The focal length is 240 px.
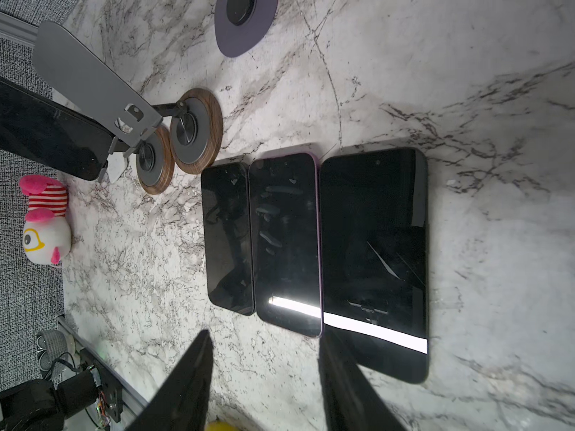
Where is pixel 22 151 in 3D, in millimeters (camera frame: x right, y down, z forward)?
(-293, -67, 234)

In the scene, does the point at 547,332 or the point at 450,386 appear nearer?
the point at 547,332

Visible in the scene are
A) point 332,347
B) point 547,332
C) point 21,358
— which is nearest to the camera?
point 332,347

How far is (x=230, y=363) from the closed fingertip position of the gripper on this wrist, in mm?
215

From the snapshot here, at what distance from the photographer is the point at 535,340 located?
0.146 metres

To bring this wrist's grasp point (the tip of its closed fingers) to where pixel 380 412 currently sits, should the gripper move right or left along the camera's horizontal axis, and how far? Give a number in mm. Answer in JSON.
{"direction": "right", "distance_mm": 33}

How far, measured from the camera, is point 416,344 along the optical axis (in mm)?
167

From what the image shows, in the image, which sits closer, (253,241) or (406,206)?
(406,206)

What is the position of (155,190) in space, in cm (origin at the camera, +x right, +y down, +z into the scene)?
(-18.8, -3.3, 32.1)

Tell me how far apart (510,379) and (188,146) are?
12.31 inches

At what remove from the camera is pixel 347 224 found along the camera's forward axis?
183 mm

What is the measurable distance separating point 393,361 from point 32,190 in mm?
710

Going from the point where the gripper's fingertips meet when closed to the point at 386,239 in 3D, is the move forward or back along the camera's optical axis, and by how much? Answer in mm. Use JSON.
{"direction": "forward", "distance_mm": 75}

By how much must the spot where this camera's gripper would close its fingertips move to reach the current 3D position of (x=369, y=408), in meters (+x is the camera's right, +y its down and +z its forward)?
(0.031, -0.003, -0.032)

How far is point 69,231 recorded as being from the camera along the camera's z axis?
526 millimetres

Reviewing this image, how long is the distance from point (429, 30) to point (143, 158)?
1.096 ft

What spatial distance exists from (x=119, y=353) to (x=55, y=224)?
1.031ft

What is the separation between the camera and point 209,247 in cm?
26.6

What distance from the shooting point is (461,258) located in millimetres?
158

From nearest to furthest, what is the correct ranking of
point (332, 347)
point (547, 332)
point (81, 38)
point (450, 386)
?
point (332, 347) < point (547, 332) < point (450, 386) < point (81, 38)

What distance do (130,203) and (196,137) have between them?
201mm

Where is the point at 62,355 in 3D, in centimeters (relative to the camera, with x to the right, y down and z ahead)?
(-53.8, 31.3, 53.3)

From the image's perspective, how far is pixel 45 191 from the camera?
489mm

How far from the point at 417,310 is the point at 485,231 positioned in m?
0.059

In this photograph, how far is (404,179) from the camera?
16.1 centimetres

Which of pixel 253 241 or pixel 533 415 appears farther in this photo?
pixel 253 241

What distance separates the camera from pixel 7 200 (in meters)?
0.554
